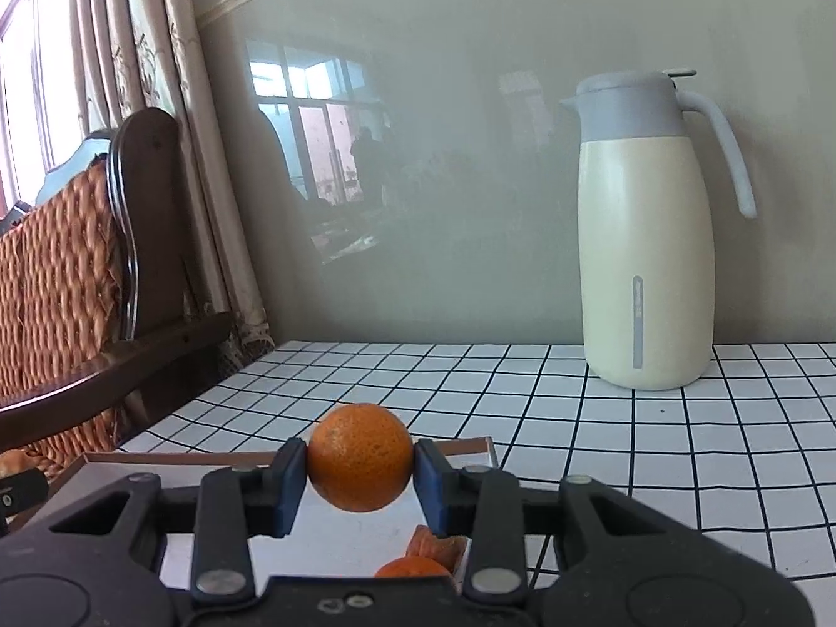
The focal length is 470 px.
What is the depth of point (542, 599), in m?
0.051
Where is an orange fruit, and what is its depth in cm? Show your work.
Location: (359, 460)
Endpoints: (360, 404), (360, 512)
Size in pixels = 512 − 404 = 108 px
True size ≈ 3.0 cm
Distance from the camera = focal length × true size / size in pixels = 470 × 3.0 / 108 = 13.1 cm
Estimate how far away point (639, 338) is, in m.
0.334
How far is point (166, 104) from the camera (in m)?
0.620
